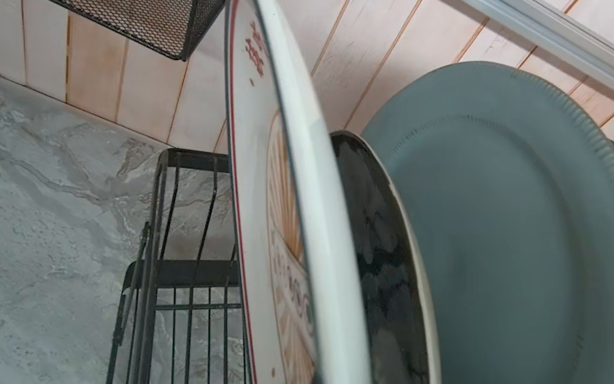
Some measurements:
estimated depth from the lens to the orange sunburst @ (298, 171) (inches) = 2.9
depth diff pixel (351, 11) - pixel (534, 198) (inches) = 9.3
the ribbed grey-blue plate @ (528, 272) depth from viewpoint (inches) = 7.5
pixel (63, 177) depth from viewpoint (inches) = 20.2
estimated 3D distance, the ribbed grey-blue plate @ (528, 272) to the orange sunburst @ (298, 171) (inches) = 6.3
